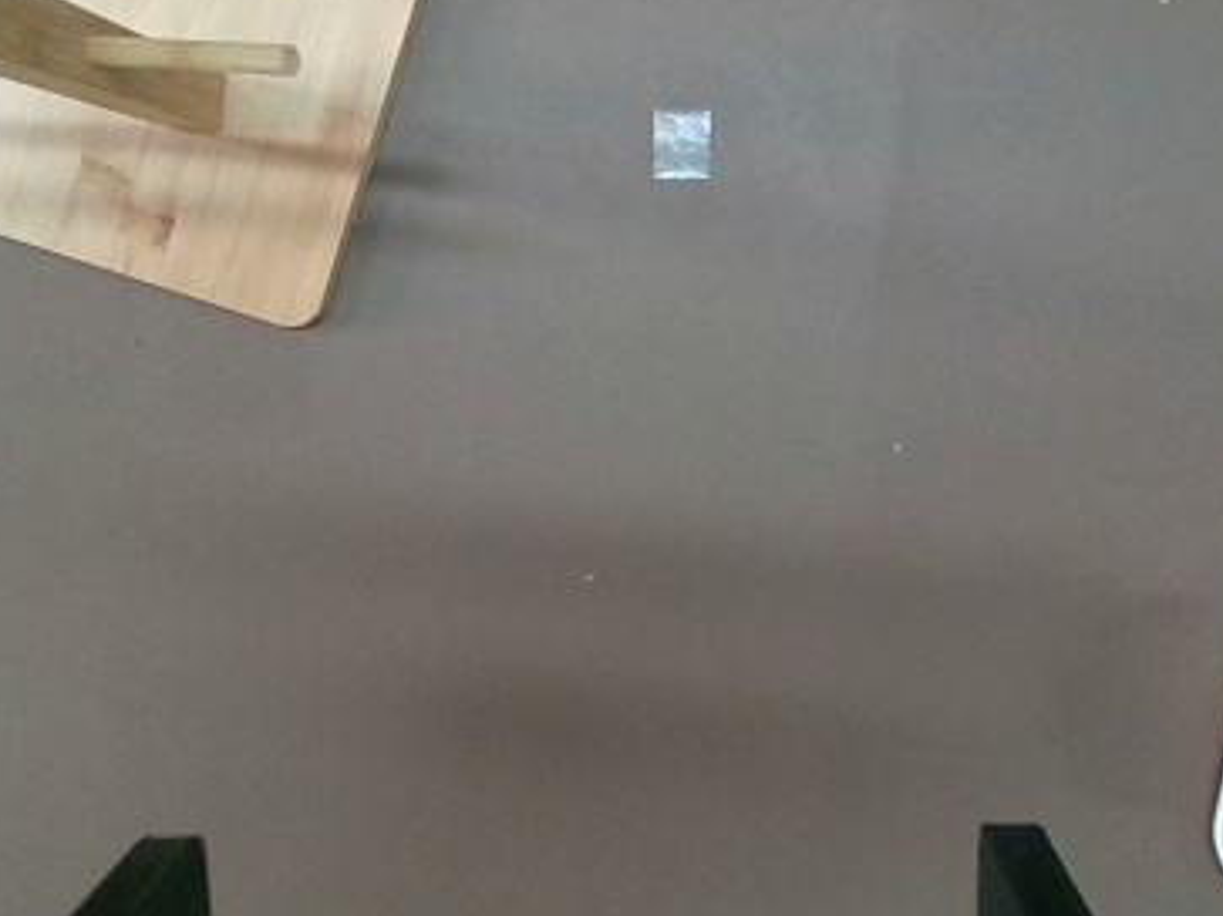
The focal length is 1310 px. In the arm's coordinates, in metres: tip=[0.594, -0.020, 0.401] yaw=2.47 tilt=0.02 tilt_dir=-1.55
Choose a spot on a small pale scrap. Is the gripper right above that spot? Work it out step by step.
Small pale scrap: at (678, 133)
Going straight down, the gripper lands at: (673, 441)
Gap right in the image ≈ 0.006 m
Gap up in the image ≈ 0.134 m
Image right, in the arm's axes = (cos(yaw), sin(yaw)) = (cos(2.47), sin(2.47)) = (-0.783, 0.622)
Image up, in the arm's axes = (-sin(yaw), cos(yaw)) = (-0.622, -0.783)
Move = gap right × image right + gap up × image up = 0.006 × (-0.783, 0.622) + 0.134 × (-0.622, -0.783) = (-0.088, -0.101) m
Goal = tip + move = (0.594, -0.020) + (-0.088, -0.101) = (0.506, -0.121) m
Distance to move = √((-0.088)² + (-0.101)²) = 0.134 m
Lined up (within 0.02 m)? 0.134 ≥ 0.02, so no
